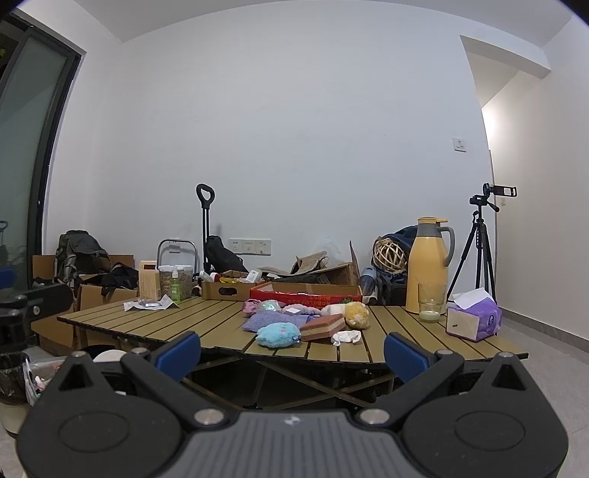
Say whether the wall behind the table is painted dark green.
No, the wall behind the table is white.
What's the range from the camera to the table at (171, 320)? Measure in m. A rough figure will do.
0.7 metres
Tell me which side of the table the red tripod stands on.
The tripod is black, not red, and it stands by the right side of the table.
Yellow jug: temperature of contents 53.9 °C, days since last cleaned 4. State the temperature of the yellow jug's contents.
53.9 °C
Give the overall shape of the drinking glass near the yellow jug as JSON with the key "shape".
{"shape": "cylindrical"}
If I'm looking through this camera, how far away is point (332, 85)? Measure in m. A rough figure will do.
1.6 metres
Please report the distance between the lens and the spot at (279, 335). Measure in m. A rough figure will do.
0.5 metres
